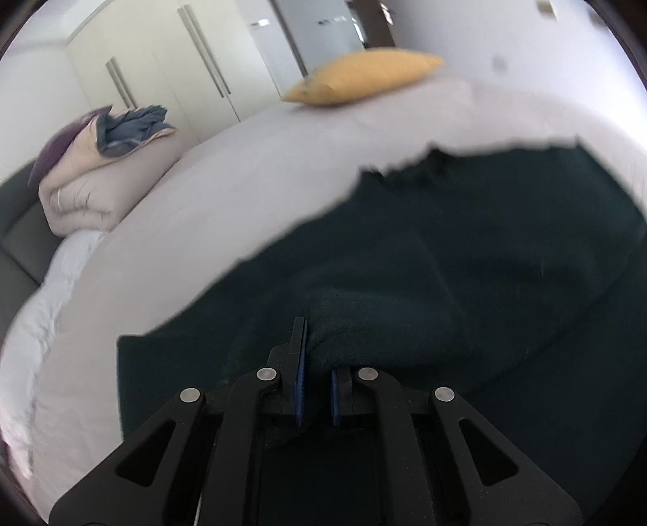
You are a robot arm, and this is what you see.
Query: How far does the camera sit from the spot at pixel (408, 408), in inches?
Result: 2.4 in.
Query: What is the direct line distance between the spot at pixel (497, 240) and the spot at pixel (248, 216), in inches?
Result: 12.0 in.
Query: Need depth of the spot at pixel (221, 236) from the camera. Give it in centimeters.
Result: 33.9 cm.
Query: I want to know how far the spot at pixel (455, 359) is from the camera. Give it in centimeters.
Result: 11.5 cm.
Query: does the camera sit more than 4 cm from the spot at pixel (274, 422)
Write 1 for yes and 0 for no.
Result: 1
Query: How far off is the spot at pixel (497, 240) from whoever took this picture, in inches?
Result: 5.9 in.
